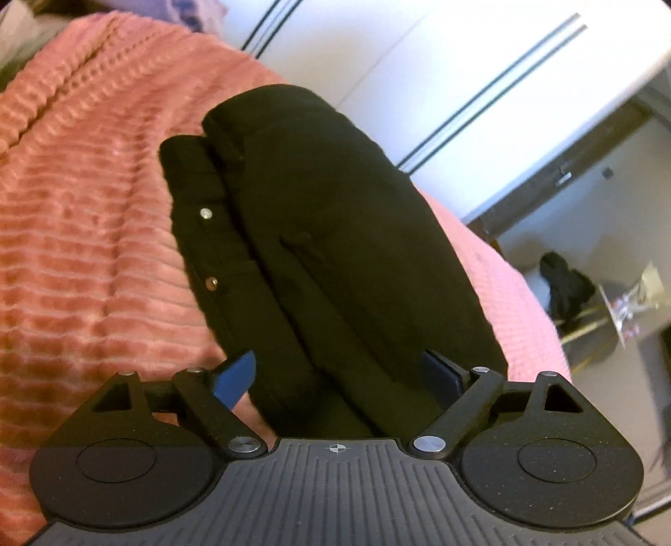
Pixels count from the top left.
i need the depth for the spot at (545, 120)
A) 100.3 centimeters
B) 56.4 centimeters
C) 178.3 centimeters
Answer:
A)
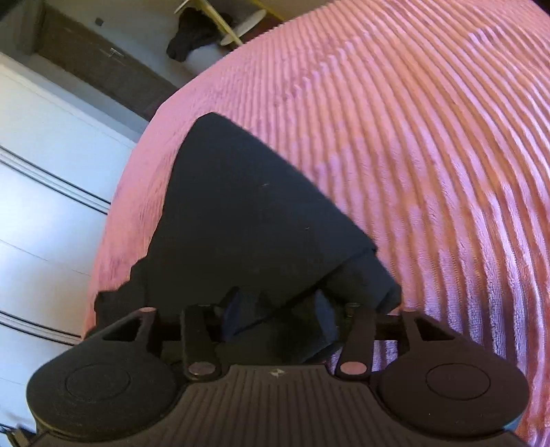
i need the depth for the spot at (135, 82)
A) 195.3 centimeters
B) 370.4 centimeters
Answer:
A)
